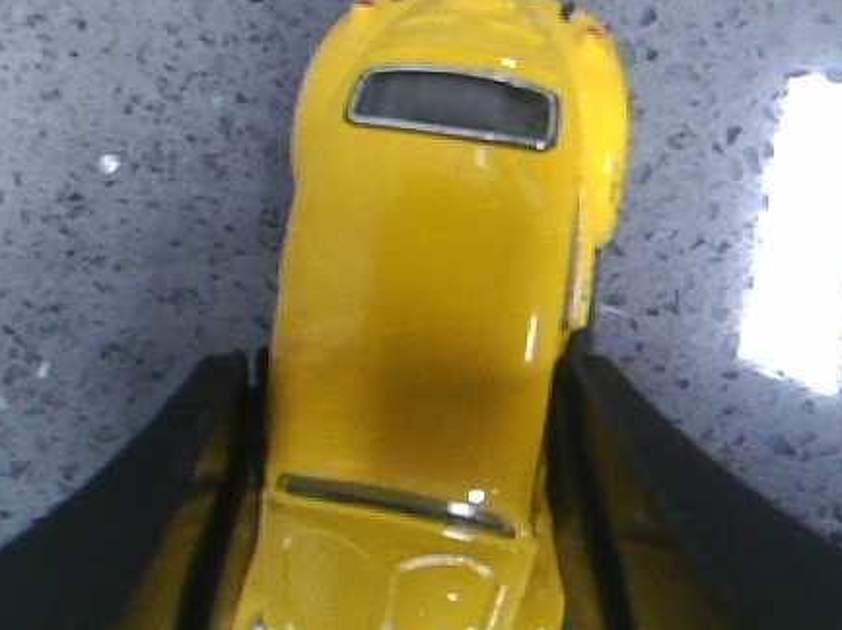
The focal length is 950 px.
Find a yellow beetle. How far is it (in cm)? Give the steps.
Pixel: (459, 137)
Endpoints: (275, 327), (555, 362)
Size in the image = √((555 − 275)² + (362 − 327)²) = 282 px
True size ≈ 3.4 cm
Depth = focal length × true size / size in the image = 950 × 3.4 / 282 = 11.5 cm
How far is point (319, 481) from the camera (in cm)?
11.4
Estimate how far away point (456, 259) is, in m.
0.114
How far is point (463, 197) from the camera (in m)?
0.114
